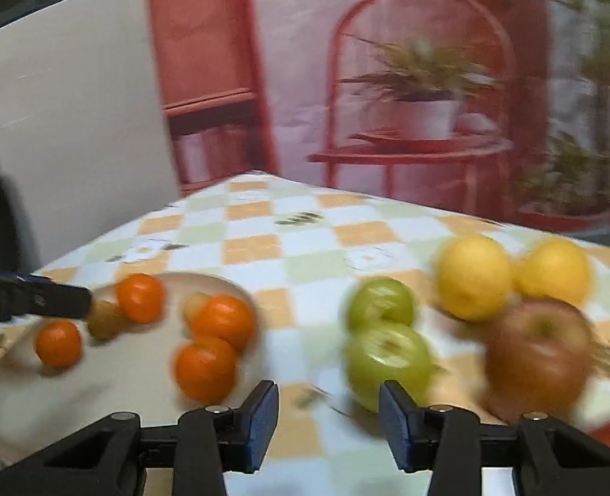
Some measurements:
[request] Tell me by how much the spot at pixel x=274, y=202 is farther from the camera than the spot at pixel x=102, y=401.
[reply] around 11.6in
[request] Tell me if the spot at pixel x=247, y=325 is nearer to the camera than 23in. Reply YES or NO.
[reply] YES
[request] the spot at pixel x=252, y=166 further from lens than the spot at pixel x=54, y=336
Reply YES or NO.
[reply] YES
[request] depth from camera for the spot at pixel x=317, y=119
[reply] around 33.3in
[request] How far away from the viewer does the spot at pixel x=287, y=68 sit?
[reply] around 31.2in
